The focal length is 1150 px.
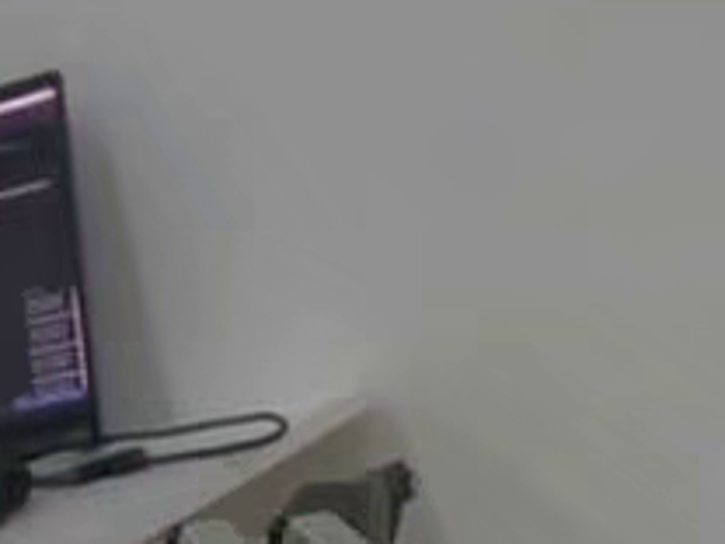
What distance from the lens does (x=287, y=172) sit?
2.697 ft

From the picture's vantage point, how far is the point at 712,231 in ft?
2.303

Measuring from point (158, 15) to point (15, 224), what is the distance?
7.01 inches

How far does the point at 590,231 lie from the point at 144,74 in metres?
0.346

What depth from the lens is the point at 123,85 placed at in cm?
87.0

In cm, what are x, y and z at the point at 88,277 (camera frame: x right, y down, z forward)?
(-19.3, 0.2, 89.4)

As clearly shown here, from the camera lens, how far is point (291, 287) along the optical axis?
32.61 inches

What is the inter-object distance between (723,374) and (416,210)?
232 mm

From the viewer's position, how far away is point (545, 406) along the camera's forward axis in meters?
0.759

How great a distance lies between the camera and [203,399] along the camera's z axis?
0.863 meters

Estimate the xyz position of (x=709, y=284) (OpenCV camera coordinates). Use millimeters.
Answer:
(220, 8, 706)

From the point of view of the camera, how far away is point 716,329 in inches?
27.81

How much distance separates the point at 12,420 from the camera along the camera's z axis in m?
0.858

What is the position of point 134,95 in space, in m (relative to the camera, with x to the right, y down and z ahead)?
(-0.159, -0.128, 0.867)

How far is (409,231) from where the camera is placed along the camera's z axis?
0.788 m

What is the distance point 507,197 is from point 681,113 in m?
0.128

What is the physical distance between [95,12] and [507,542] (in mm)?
478

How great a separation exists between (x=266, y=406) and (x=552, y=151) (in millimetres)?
274
